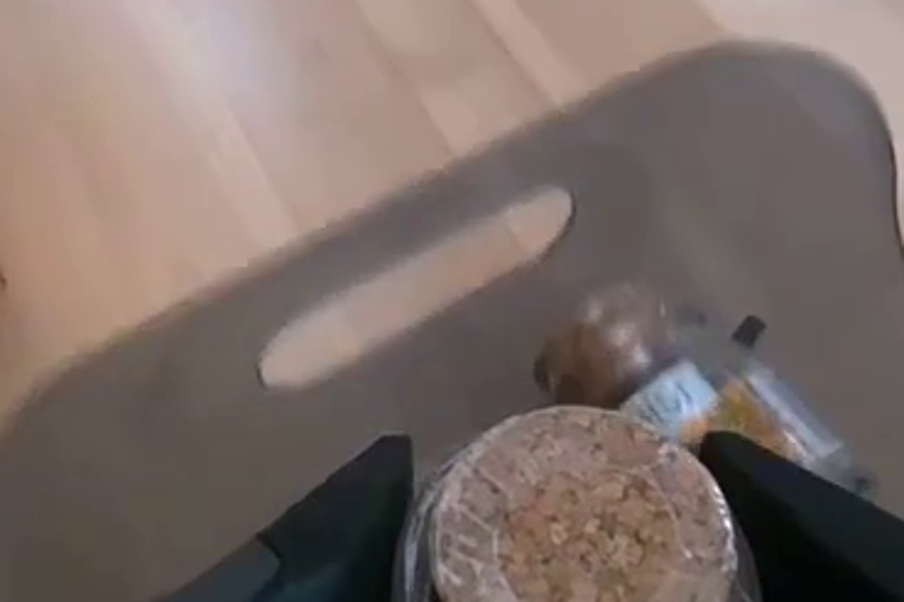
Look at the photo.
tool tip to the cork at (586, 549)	3 centimeters
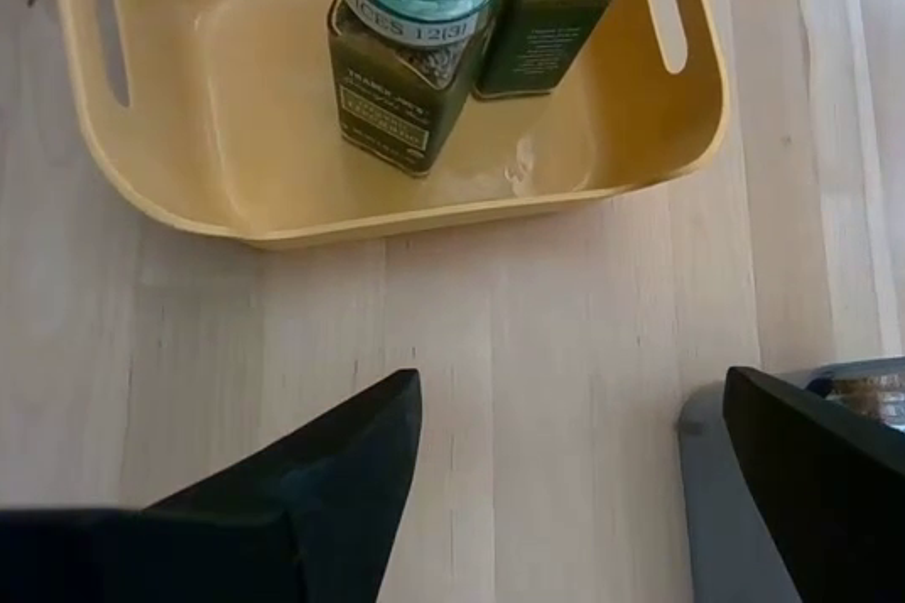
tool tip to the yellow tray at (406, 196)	16 centimeters
